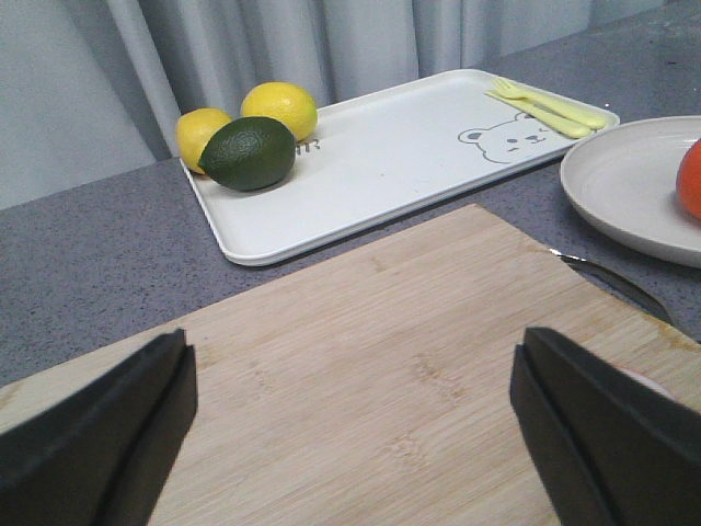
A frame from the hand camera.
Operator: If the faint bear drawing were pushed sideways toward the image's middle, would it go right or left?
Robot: Left
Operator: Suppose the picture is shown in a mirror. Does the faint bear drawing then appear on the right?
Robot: No
